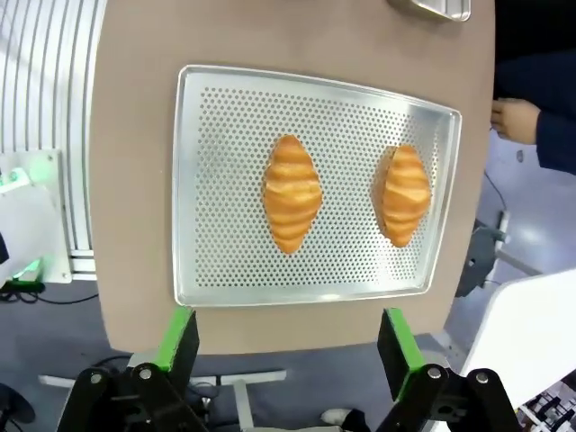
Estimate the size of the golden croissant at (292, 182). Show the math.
Actual size ≈ 14.5 cm
Opposite edges: (292, 135), (292, 252)
Size in pixels = 252 − 135 = 117 px
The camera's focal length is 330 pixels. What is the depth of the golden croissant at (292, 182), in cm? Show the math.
Distance from the camera = focal length × actual size / size in pixels = 330 × 14.5 / 117 = 40.9 cm
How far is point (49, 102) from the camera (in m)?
0.42
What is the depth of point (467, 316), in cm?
187.7
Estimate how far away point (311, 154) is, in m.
0.41
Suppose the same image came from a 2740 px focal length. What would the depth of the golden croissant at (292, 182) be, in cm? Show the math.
Distance from the camera = focal length × actual size / size in pixels = 2740 × 14.5 / 117 = 339.6 cm
